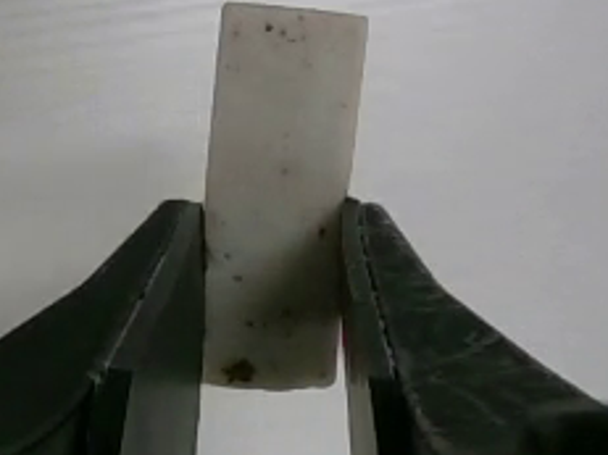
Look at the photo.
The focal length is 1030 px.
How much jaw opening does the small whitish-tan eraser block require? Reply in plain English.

To grasp the small whitish-tan eraser block, the gripper must open about 2 centimetres.

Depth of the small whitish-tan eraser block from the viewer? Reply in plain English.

The camera is separated from the small whitish-tan eraser block by 14 centimetres.

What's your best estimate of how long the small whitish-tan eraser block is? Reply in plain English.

Measured along its longest side, the small whitish-tan eraser block is about 5 centimetres.

